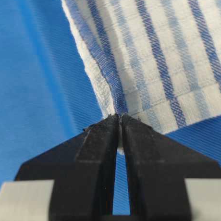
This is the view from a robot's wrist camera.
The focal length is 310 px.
From where this photo was taken, how far away is the spot at (148,14) (cm)? Number only.
18.3
What depth would a depth sensor at the camera report for the towel at (184,56) (cm)? Number only.
18.1
What depth does the camera see the spot at (24,39) at (cm)? Number only.
20.4
What distance separates the spot at (20,46) from the camera (cm)? Number only.
20.5
What's the z-distance of the spot at (68,42) from the camera (cm)? Number only.
19.3
how far away is the spot at (104,42) from the camera in this shot
Measure in cm. Number only.
18.5
Quick check: how far is the towel at (184,56) from the spot at (20,46) (cm)? Number only.
10.6
How much distance separates the camera from the spot at (208,42) (cm)? Number only.
17.9
